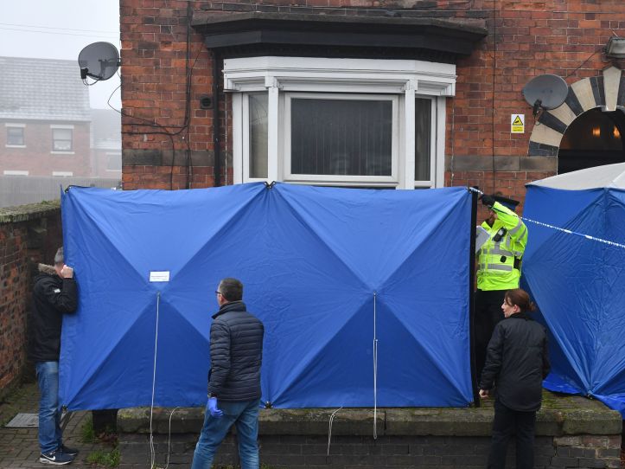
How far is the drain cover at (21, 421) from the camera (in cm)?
937.5
